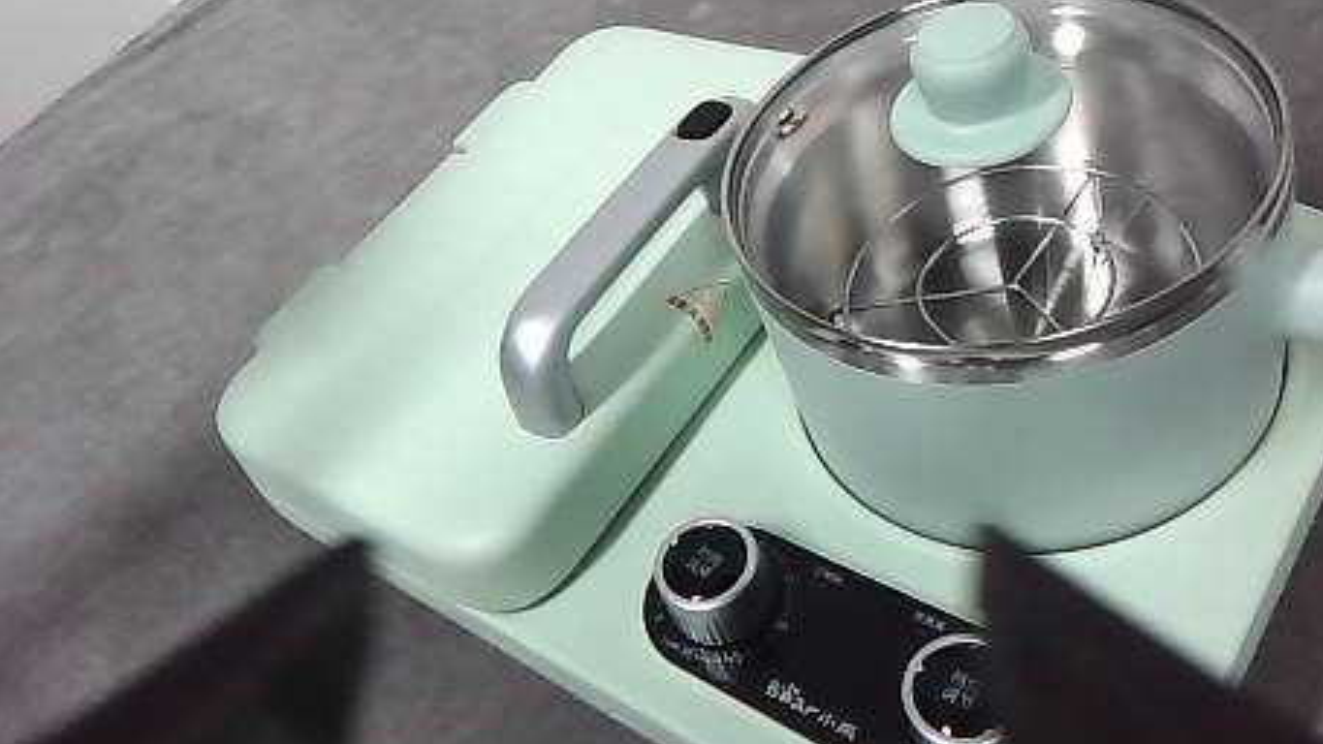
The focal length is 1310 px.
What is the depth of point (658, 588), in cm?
39.2
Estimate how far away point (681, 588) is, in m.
0.388
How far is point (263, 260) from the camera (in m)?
0.706
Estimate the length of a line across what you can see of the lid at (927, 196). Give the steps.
Real span ≈ 15.2 cm
Edge pixels: (733, 242), (1282, 115)
Span in the image = √((1282 − 733)² + (242 − 115)²) = 563 px
